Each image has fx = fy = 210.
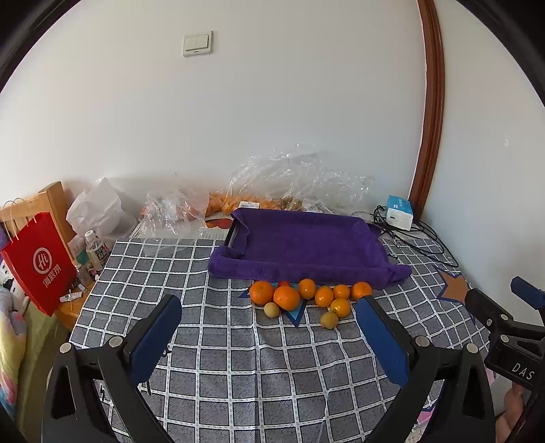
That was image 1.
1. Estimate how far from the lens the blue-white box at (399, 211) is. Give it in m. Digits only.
0.544
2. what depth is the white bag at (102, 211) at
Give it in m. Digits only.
0.480
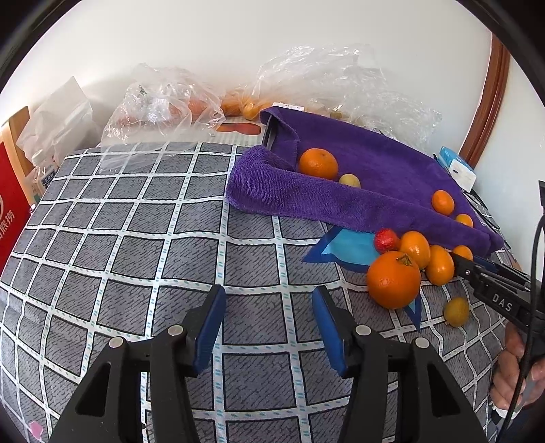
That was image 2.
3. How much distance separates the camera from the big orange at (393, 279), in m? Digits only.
0.116
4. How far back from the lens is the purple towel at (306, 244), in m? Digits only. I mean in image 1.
0.470
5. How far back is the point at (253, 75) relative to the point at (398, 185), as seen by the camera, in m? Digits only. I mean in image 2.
0.069
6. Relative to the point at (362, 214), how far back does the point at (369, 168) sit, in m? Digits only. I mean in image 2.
0.096
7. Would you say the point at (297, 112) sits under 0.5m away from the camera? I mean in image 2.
Yes.
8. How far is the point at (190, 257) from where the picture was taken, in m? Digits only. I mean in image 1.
0.412
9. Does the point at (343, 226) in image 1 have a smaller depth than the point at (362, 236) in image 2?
No.
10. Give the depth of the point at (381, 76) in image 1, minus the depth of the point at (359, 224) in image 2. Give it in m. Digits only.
0.290
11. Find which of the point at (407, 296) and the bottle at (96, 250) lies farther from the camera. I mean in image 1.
bottle at (96, 250)
